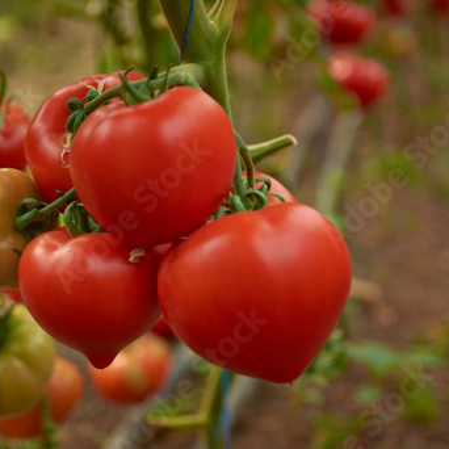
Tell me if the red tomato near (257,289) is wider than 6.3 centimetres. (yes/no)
yes
